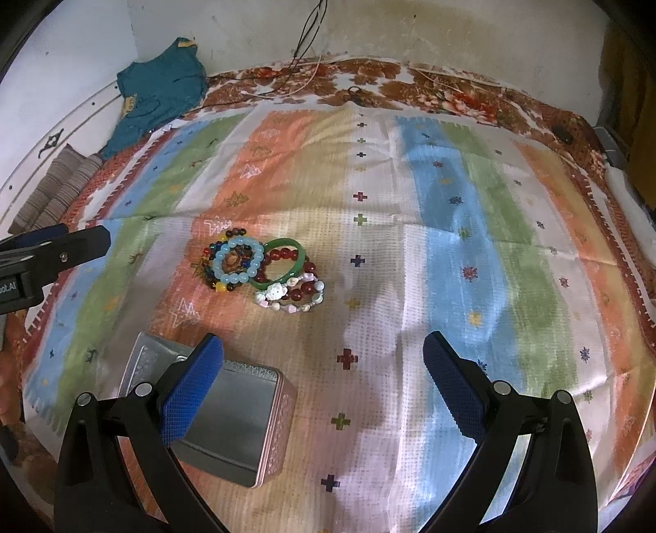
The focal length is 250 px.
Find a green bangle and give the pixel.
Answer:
(287, 263)

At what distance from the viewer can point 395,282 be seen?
0.865 feet

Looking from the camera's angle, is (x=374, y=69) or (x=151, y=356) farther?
(x=374, y=69)

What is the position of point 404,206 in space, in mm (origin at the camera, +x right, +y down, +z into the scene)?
(107, -85, 329)

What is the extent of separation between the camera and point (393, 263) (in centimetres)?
27.3

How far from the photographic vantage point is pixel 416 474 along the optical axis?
0.153 m

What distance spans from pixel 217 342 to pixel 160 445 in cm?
6.5

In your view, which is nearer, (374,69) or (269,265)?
(269,265)

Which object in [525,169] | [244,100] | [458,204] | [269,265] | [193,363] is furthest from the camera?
[244,100]

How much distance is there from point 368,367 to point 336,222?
178mm

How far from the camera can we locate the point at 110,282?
27.8 centimetres

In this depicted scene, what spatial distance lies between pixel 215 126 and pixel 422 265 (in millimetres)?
597

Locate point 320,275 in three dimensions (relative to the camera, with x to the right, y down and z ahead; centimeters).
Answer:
(-0.7, 0.8, 28.0)

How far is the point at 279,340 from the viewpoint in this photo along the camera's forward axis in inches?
9.48

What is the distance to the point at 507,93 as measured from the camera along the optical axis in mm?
566

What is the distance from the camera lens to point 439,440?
0.558ft

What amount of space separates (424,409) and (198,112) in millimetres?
922

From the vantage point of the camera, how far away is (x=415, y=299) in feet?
0.836
